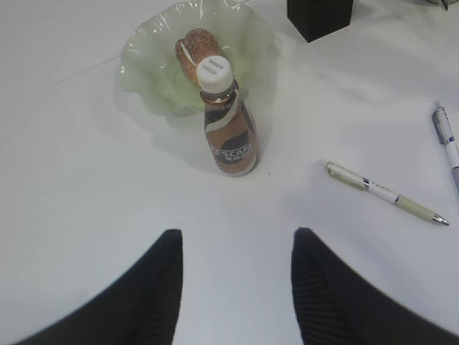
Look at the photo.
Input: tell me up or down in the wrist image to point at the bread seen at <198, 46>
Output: It has to go up to point at the bread seen at <198, 46>.
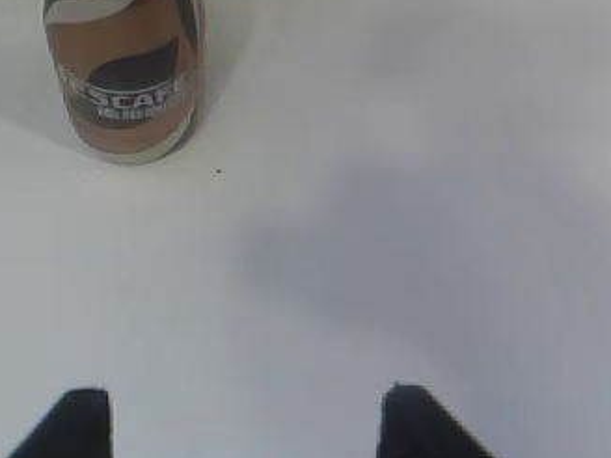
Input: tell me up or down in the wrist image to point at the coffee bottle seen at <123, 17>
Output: It has to go up to point at the coffee bottle seen at <123, 17>.
